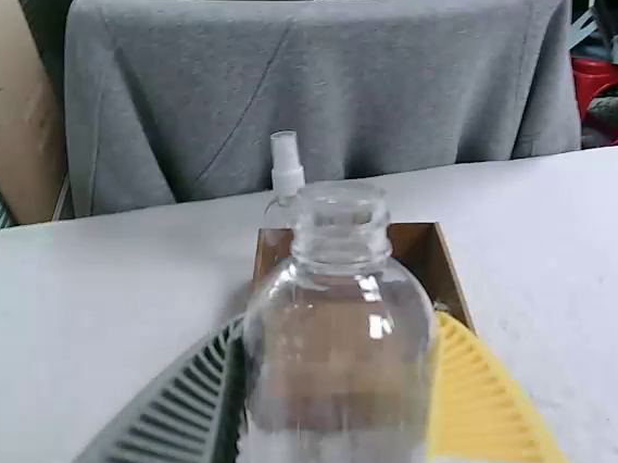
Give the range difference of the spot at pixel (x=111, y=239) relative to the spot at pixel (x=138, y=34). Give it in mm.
63

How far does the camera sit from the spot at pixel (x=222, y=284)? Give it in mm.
428

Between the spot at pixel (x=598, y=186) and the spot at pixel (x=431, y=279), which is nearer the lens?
spot at pixel (x=431, y=279)

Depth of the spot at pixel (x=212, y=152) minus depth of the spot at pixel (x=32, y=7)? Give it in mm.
-627

